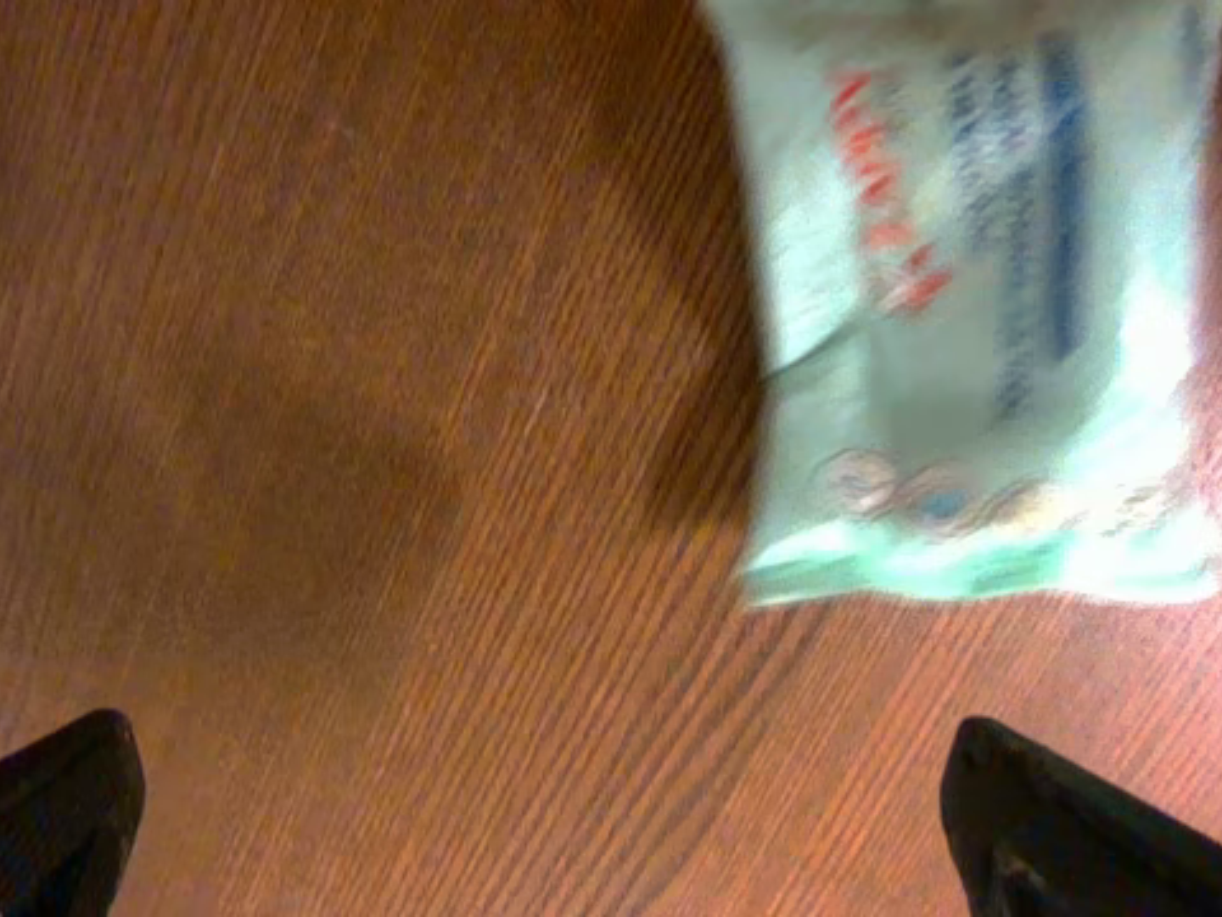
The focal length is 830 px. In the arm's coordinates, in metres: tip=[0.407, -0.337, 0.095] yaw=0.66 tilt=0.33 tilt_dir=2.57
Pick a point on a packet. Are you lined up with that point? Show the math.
Packet: pixel (971, 131)
Going straight down, the gripper lands at: (588, 554)
Gap right in the image ≈ 0.066 m
Gap up in the image ≈ 0.083 m
Image right, in the arm's axes = (cos(yaw), sin(yaw)) = (cos(0.66), sin(0.66)) = (0.790, 0.613)
Image up, in the arm's axes = (-sin(yaw), cos(yaw)) = (-0.613, 0.790)
Move = gap right × image right + gap up × image up = 0.066 × (0.790, 0.613) + 0.083 × (-0.613, 0.790) = (0.001, 0.106) m
New position = tip + move = (0.407, -0.337) + (0.001, 0.106) = (0.408, -0.231) m
Length of the move = √(0.001² + 0.106²) = 0.106 m
Lined up (within 0.02 m)? 0.106 ≥ 0.02, so no
